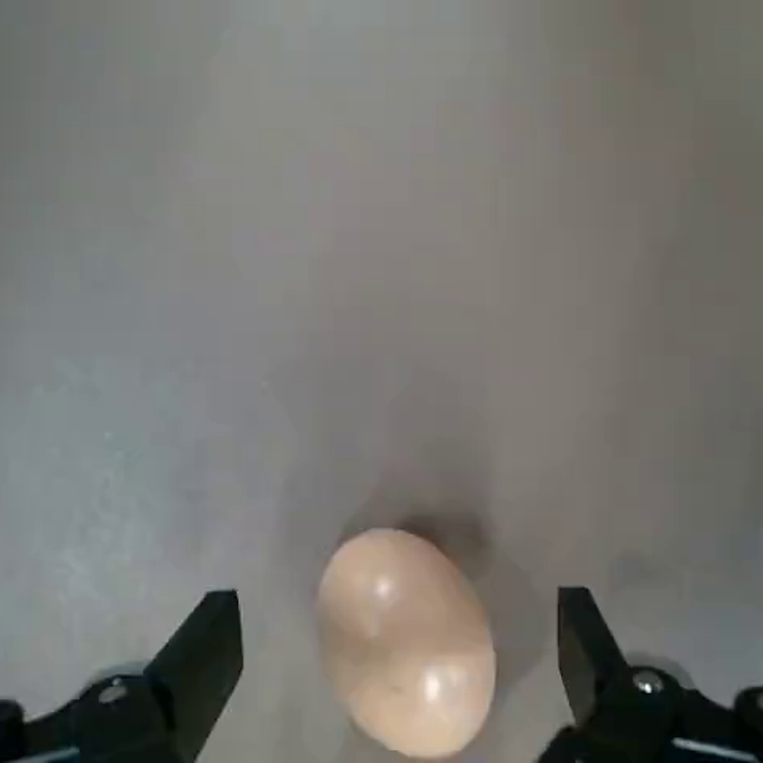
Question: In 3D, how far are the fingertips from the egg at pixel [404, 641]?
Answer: approx 1.4 cm

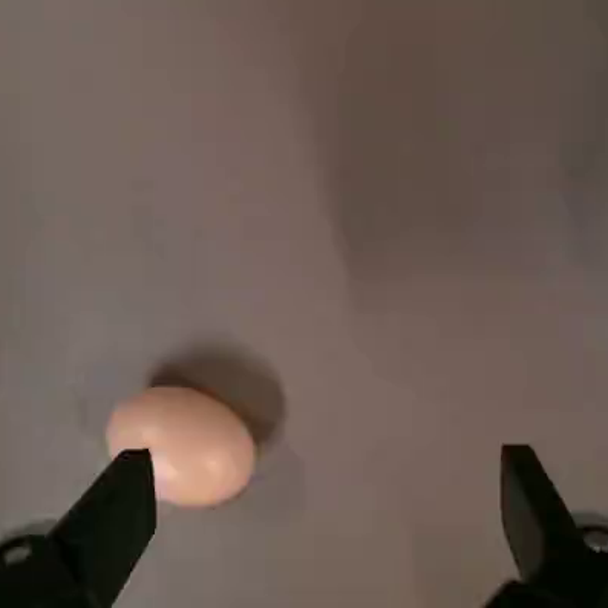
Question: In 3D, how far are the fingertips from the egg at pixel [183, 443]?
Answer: approx 9.2 cm

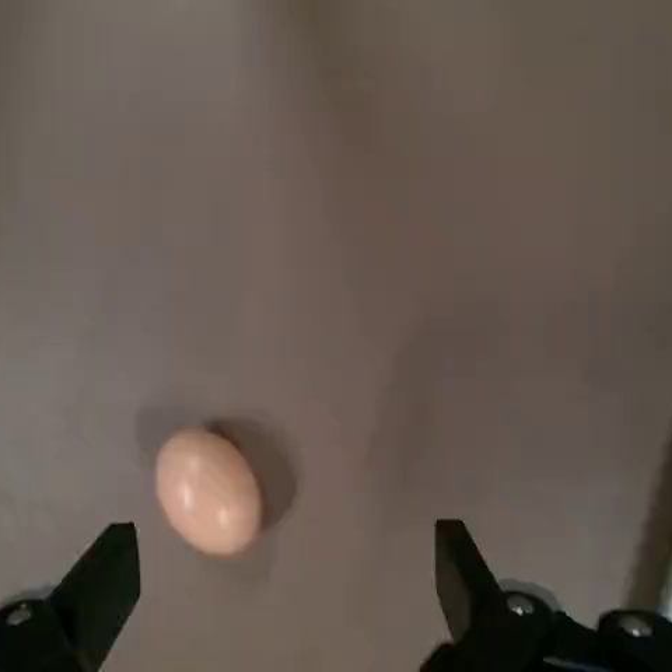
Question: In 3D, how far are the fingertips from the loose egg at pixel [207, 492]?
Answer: approx 9.0 cm

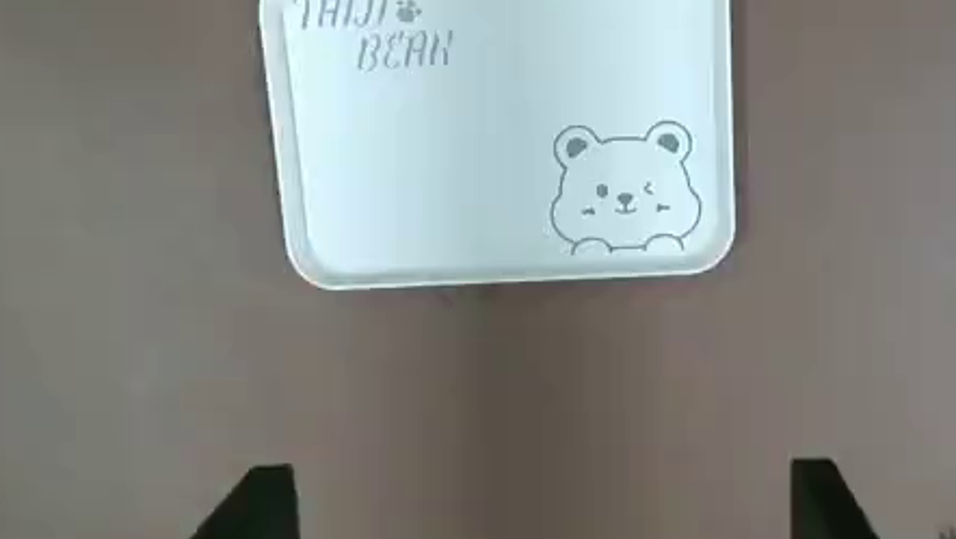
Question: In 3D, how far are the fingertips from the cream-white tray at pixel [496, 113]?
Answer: approx 42.2 cm

